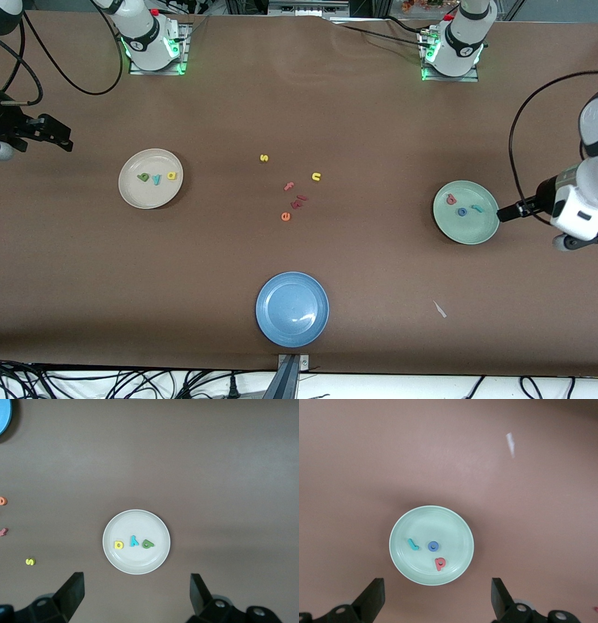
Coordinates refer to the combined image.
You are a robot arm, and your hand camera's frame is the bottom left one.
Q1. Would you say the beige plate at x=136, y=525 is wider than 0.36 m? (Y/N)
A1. N

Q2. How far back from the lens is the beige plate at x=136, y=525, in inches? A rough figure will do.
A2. 21 in

